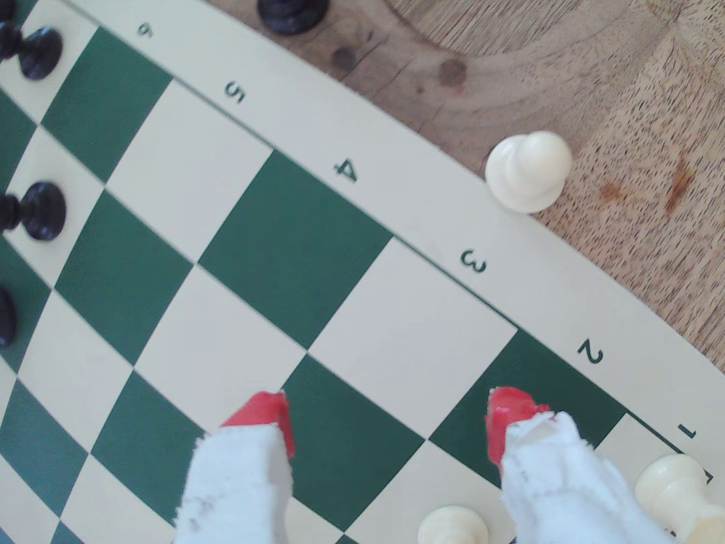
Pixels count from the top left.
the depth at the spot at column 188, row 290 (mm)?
Roughly 158 mm.

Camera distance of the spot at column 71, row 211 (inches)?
Close to 6.4 in.

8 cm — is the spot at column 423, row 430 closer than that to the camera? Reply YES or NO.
NO.

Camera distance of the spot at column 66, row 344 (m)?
I'd estimate 0.165 m.

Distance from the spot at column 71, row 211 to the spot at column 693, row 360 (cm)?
That's roughly 17.8 cm.

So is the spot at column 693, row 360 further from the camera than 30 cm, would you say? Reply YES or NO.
NO.

